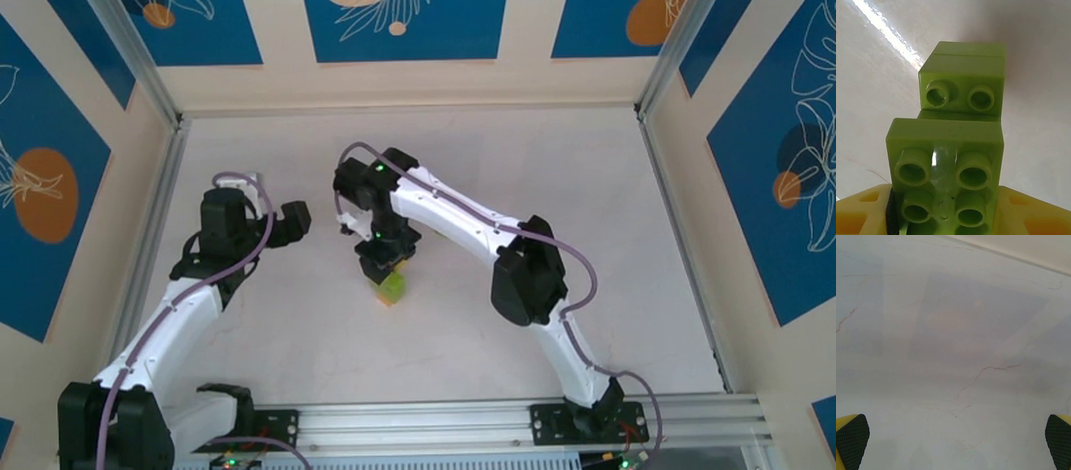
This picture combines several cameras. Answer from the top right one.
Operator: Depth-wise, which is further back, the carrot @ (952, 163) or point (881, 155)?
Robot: That's point (881, 155).
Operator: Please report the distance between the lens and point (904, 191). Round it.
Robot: Looks like 8 cm.
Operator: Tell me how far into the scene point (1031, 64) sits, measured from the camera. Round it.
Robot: About 17 cm from the camera.
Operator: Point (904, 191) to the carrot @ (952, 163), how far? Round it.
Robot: I'd say 2 cm.
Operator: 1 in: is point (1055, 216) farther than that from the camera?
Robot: Yes
